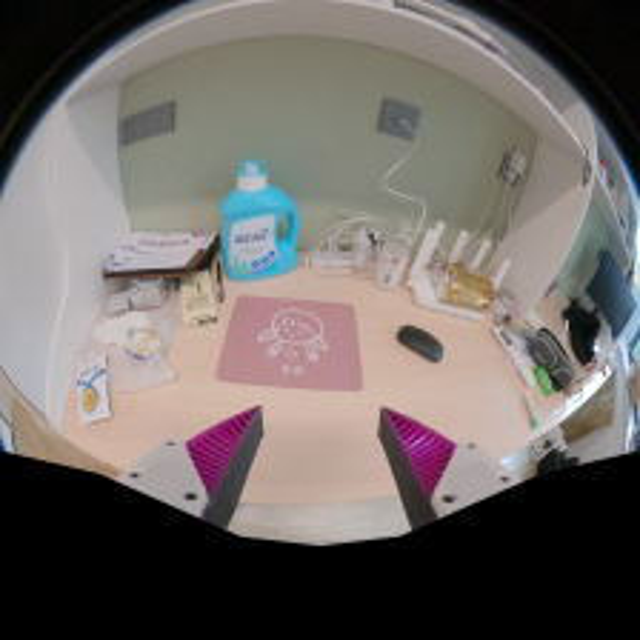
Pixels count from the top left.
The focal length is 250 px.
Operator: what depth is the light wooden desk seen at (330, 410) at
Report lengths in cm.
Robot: Estimated at 39.5 cm.
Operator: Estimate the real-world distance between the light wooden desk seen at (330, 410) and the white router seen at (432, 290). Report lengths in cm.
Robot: I get 40.1 cm.
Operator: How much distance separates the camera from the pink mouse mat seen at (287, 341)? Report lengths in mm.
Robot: It's about 476 mm away.
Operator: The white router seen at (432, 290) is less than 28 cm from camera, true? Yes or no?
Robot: no
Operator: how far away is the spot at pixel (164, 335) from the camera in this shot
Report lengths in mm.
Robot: Looks like 419 mm.
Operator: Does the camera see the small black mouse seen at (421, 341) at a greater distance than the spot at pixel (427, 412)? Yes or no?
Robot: yes
